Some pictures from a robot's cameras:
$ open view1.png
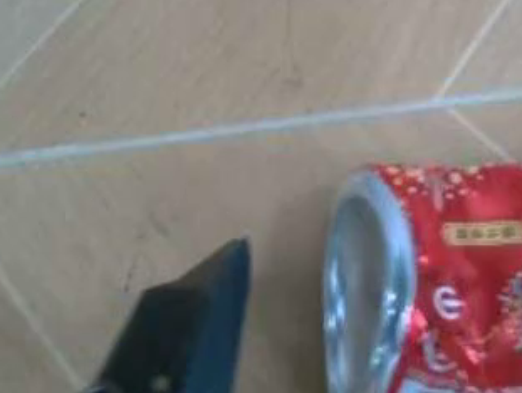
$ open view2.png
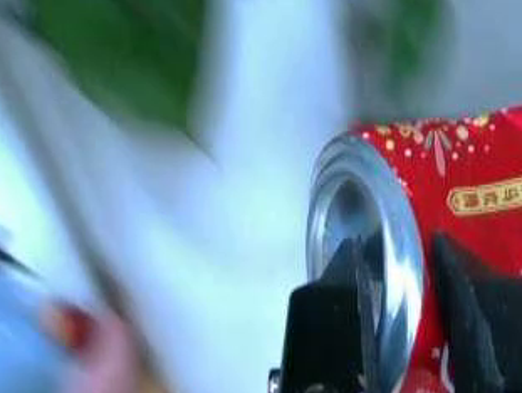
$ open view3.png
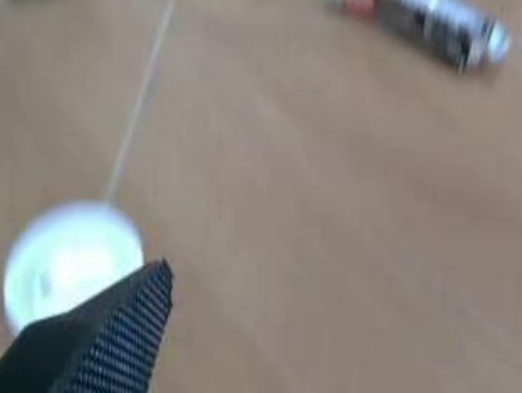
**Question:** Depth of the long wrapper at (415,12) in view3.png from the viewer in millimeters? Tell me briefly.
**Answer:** Around 602 millimetres.

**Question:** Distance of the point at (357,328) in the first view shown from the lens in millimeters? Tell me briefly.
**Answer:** 164 millimetres, roughly.

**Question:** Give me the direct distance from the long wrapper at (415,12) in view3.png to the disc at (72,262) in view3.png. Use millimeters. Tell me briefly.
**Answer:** That's roughly 401 millimetres.

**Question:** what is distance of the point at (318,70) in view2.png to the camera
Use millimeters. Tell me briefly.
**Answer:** Estimated at 608 millimetres.

